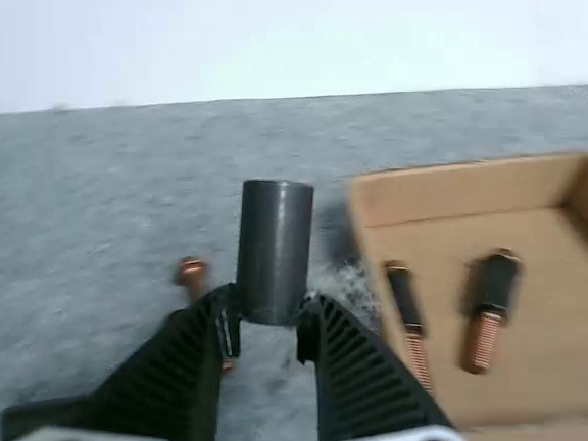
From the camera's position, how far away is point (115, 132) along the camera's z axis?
16.22 inches

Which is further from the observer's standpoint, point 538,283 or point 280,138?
point 280,138

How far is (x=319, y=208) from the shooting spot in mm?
314

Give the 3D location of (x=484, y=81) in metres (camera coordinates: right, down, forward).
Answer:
(0.179, -0.131, 0.431)

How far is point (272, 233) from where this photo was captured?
120 mm

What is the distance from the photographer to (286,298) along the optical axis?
0.391ft

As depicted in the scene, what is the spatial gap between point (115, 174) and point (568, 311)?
1.043ft

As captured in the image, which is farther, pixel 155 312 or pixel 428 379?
pixel 155 312

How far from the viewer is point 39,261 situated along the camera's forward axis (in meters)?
0.291

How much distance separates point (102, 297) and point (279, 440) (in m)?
0.132

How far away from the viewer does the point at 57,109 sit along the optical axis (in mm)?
452

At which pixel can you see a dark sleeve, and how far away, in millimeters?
[274, 247], 120 millimeters

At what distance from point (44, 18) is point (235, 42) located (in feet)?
0.542

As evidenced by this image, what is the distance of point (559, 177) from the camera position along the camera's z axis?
0.284 m

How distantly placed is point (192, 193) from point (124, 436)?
271 millimetres

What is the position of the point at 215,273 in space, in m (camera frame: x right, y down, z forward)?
(-0.046, 0.031, 0.274)

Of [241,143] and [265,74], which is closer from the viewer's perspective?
[241,143]

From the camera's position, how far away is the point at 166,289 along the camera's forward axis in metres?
0.267
